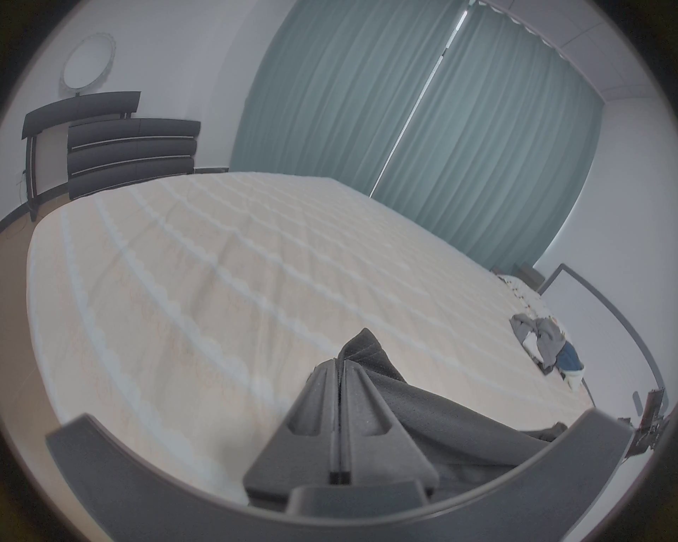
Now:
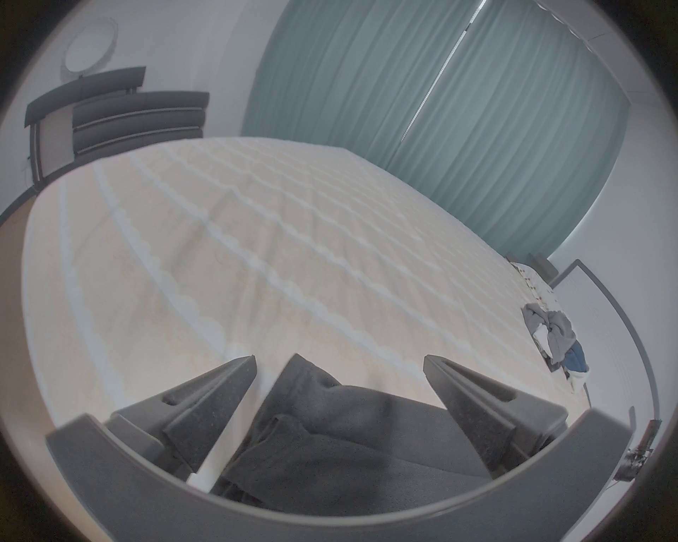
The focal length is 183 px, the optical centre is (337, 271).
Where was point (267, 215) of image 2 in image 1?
[270, 256]
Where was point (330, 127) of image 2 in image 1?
[317, 157]
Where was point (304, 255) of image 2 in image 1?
[306, 294]
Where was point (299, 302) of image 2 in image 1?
[306, 337]
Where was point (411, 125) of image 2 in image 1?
[394, 152]
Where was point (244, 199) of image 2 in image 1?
[246, 241]
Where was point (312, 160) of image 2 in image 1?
[303, 194]
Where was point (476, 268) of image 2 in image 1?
[462, 286]
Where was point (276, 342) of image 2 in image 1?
[291, 373]
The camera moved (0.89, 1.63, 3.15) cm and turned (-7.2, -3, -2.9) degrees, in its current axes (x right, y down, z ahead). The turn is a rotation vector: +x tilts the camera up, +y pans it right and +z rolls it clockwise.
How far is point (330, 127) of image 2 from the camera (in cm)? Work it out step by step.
Match in image 1: (317, 157)
Lens distortion: too large to triangulate
Estimated depth ≈ 128.9 cm
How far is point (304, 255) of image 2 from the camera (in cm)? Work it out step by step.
Match in image 1: (306, 294)
Lens distortion: small
Corrected for the turn = (306, 294) rotated by (7.2, 3, 2.9) degrees = (315, 269)
Parallax in y = 269 - 255 = 14 px
Pixels from centre = 269 - 271 = -2 px
Depth = (focal length × move down - pixels from centre × move ahead) / parallax = (183 × 1.63 - (-2) × 3.15) / 14 = (298.29 - (-6.3)) / 14 = 304.59 / 14 = 21.8 cm
